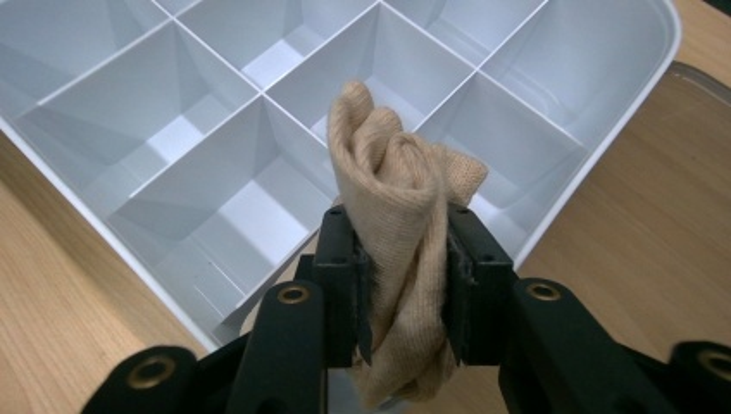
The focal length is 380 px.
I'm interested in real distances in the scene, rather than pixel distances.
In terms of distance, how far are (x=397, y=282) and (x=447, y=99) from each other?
11.4 centimetres

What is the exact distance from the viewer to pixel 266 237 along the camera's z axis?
198 millimetres

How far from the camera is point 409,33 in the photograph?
0.614 ft

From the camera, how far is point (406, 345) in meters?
0.083

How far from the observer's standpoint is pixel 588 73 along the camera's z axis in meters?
0.211

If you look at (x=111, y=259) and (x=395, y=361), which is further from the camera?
(x=111, y=259)

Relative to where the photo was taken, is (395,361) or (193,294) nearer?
(395,361)

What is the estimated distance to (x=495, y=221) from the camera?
0.672 feet

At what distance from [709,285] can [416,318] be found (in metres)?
0.212

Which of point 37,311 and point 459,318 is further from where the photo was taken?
point 37,311

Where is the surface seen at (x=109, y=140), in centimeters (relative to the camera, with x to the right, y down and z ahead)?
(-13.2, -3.4, 19.3)

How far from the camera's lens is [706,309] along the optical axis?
0.195 meters

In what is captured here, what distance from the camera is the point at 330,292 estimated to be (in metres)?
0.073

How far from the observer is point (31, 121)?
0.501ft

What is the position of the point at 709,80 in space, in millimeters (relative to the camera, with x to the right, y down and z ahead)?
(226, -83, 244)

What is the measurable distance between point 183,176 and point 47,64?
0.123m

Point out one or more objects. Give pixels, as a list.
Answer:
- cloth [397,173]

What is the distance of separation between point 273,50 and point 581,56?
0.184 meters
